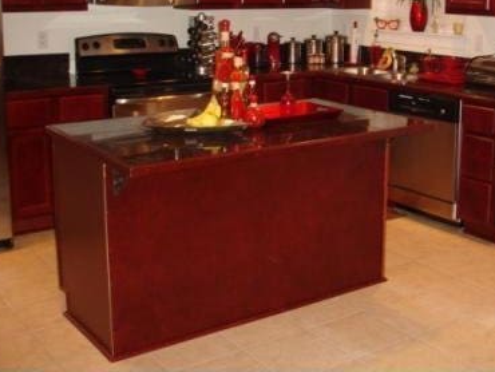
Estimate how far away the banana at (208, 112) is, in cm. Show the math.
Endpoints: (187, 125), (216, 97)
Actual span ≈ 17.7 cm
Span in pixels = √((216 − 187)² + (125 − 97)²) = 40 px
Focal length ≈ 780 px
Distance = focal length × actual span / span in pixels = 780 × 17.7 / 40 = 345.1 cm
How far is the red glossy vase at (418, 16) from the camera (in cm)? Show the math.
Endpoints: (418, 0), (418, 32)
Actual span ≈ 23.8 cm
Span in pixels = 32 − 0 = 32 px
Distance = focal length × actual span / span in pixels = 780 × 23.8 / 32 = 580.1 cm
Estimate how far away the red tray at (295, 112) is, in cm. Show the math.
Endpoints: (260, 114), (340, 108)
Actual span ≈ 38.2 cm
Span in pixels = √((340 − 260)² + (114 − 108)²) = 80 px
Distance = focal length × actual span / span in pixels = 780 × 38.2 / 80 = 372.5 cm
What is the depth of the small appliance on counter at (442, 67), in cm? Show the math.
Endpoints: (420, 67), (465, 72)
Actual span ≈ 31.1 cm
Span in pixels = √((465 − 420)² + (72 − 67)²) = 45 px
Distance = focal length × actual span / span in pixels = 780 × 31.1 / 45 = 539.1 cm
